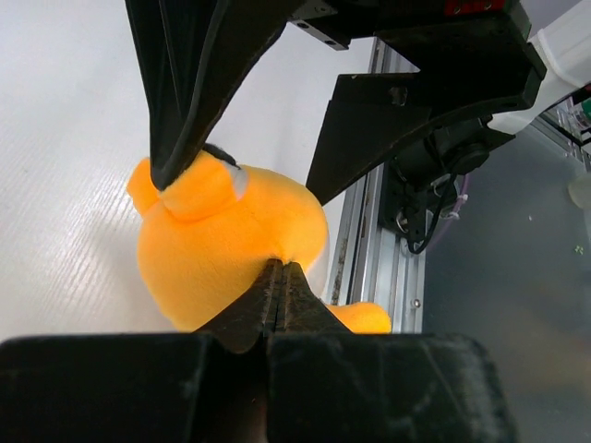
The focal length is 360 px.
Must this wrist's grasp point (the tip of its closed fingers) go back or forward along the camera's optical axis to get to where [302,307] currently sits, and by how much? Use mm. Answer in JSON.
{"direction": "back", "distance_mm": 58}

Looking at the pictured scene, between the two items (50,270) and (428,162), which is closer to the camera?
(50,270)

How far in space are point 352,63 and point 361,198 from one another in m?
0.225

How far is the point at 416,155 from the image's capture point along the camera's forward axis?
1.458 ft

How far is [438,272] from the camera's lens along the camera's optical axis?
464 millimetres

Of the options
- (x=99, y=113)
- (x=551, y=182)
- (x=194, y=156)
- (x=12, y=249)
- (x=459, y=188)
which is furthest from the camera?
(x=551, y=182)

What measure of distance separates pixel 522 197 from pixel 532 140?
0.602 feet

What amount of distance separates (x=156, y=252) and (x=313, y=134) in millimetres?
325

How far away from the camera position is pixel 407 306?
419 millimetres

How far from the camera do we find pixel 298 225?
0.497 ft

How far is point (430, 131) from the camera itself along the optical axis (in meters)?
0.175

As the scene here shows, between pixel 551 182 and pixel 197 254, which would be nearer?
pixel 197 254

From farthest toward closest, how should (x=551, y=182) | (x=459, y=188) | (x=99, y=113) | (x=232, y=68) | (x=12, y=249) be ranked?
(x=551, y=182) > (x=459, y=188) > (x=99, y=113) > (x=12, y=249) > (x=232, y=68)

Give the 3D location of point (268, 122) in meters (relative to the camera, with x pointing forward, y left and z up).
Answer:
(0.416, 0.034, 0.120)

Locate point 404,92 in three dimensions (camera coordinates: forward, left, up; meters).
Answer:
(0.176, -0.052, 0.066)

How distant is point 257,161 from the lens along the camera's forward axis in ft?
1.277

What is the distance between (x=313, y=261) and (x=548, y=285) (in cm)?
58.5

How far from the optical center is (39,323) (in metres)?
0.251

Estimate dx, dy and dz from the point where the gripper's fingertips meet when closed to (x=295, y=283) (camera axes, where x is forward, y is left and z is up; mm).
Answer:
(-38, -5, -1)

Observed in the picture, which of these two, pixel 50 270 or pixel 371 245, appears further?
pixel 371 245

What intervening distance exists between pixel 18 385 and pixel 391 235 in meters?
0.441

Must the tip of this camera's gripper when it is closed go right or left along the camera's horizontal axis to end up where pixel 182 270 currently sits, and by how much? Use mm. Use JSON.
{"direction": "left", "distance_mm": 43}

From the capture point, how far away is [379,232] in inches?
17.35

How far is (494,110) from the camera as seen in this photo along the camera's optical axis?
0.156 meters

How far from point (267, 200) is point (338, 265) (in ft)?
0.847

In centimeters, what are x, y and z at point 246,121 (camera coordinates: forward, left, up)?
(40.1, 5.8, 11.7)

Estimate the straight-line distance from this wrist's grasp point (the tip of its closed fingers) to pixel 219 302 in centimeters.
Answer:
3.1
